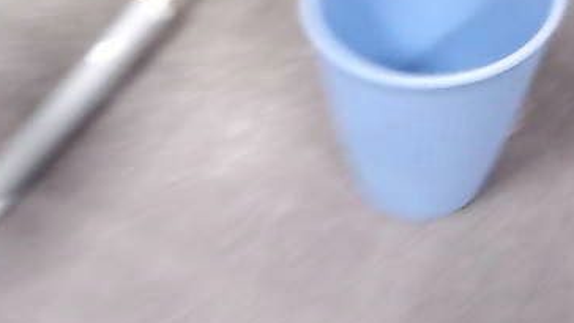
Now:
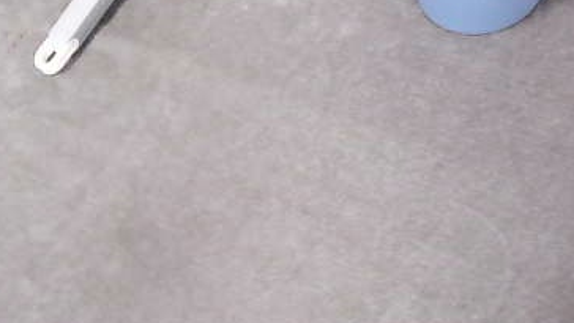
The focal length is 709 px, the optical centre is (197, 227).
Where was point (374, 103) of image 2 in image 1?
[314, 284]
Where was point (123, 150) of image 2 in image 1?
[43, 322]
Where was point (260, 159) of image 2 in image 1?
out of view
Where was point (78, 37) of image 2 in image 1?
[2, 197]
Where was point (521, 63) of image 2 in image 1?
[462, 252]
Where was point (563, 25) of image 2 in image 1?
[502, 215]
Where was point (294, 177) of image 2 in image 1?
out of view
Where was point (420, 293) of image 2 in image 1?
out of view
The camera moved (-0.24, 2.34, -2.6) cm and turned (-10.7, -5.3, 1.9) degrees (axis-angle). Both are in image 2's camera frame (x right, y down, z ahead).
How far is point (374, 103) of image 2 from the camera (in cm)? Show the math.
In image 1: (314, 284)
Lens distortion: small
Without the rotation = (314, 284) rotated by (10.7, 5.3, -1.9) degrees = (383, 146)
Disparity in y = 146 - 103 = 43 px
Pixels from centre = 146 - 227 = -81 px
Depth = (focal length * move down - pixels from centre * move ahead) / disparity = (709 * 2.34 - (-81) * (-2.6)) / 43 = (1659.06 - 210.6) / 43 = 1448.46 / 43 = 33.7 cm
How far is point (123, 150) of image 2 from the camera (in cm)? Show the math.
In image 1: (43, 322)
Lens distortion: small
Without the rotation = (43, 322) rotated by (10.7, 5.3, -1.9) degrees = (113, 192)
Disparity in y = 192 - 150 = 42 px
Pixels from centre = 192 - 227 = -35 px
Depth = (focal length * move down - pixels from centre * move ahead) / disparity = (709 * 2.34 - (-35) * (-2.6)) / 42 = (1659.06 - 91) / 42 = 1568.06 / 42 = 37.3 cm
